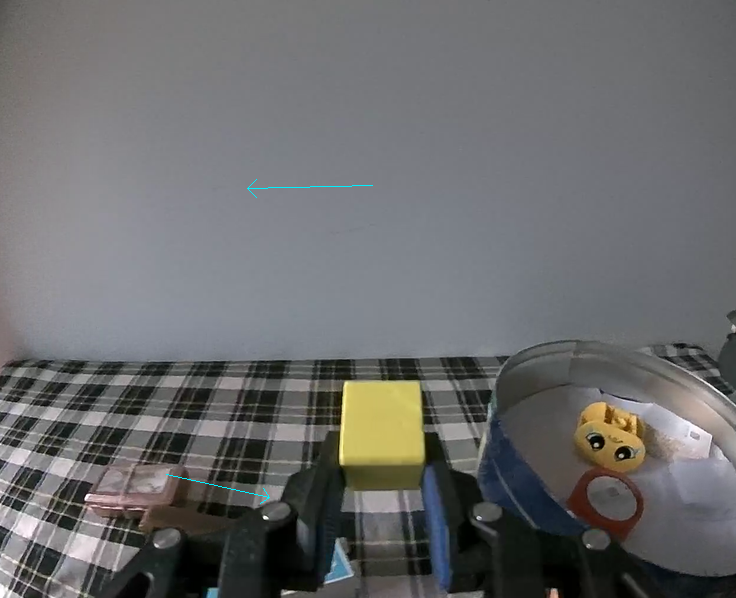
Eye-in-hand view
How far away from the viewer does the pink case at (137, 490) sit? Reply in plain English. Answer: It's about 17.8 cm away.
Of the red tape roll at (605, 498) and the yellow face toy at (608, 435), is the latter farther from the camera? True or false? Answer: true
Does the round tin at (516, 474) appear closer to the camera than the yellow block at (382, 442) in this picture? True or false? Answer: false
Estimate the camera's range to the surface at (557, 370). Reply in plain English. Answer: 30.7 cm from the camera.
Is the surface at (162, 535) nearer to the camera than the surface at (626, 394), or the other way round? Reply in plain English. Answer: Pretty sure it's the surface at (162, 535).
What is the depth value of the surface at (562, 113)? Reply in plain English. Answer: It's 30.7 cm away.
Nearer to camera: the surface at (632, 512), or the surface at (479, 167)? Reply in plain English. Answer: the surface at (632, 512)
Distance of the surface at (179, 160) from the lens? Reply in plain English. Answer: About 30.7 cm from the camera.
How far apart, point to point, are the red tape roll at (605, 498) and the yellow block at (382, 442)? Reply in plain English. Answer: Estimated: 17.9 cm.
